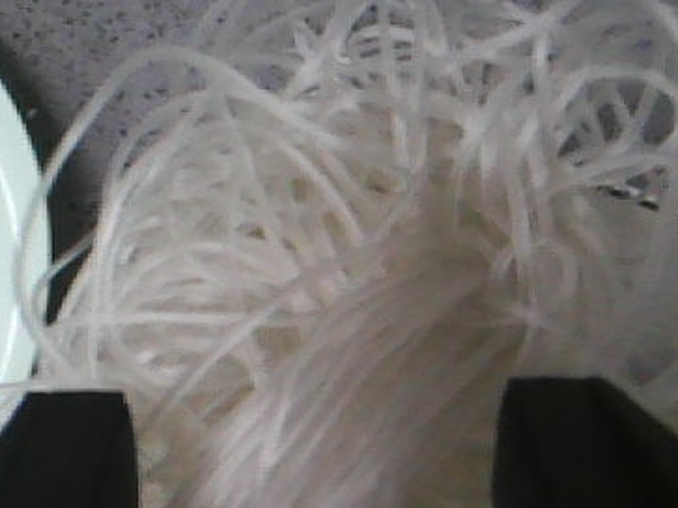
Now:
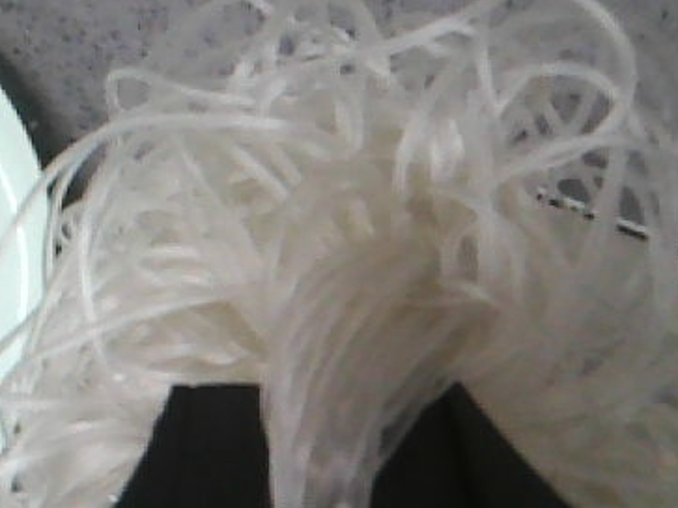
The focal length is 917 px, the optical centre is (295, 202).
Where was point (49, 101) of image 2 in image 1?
[52, 88]
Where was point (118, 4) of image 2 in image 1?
out of view
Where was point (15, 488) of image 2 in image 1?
out of view
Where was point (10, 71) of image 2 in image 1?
[10, 57]
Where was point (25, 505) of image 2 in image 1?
out of view
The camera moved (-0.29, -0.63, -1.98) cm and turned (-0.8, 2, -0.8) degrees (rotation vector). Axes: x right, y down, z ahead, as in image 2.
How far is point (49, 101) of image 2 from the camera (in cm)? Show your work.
Match in image 1: (52, 88)
Lens distortion: small
Without the rotation = (52, 88) rotated by (0.8, -2, 0.8) degrees = (19, 70)
Parallax in y = 70 − 101 = -31 px
Pixels from centre = 70 − 202 = -132 px
Depth = (focal length × move down − pixels from centre × move ahead) ÷ parallax = (917 × (-0.63) − (-132) × (-1.98)) ÷ (-31) = (-577.71 − 261.36) ÷ (-31) = -839.07 ÷ (-31) = 27.1 cm
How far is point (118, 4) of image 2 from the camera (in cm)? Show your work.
Match in image 1: out of view, so can't triangulate
Depth ≈ 27.6 cm
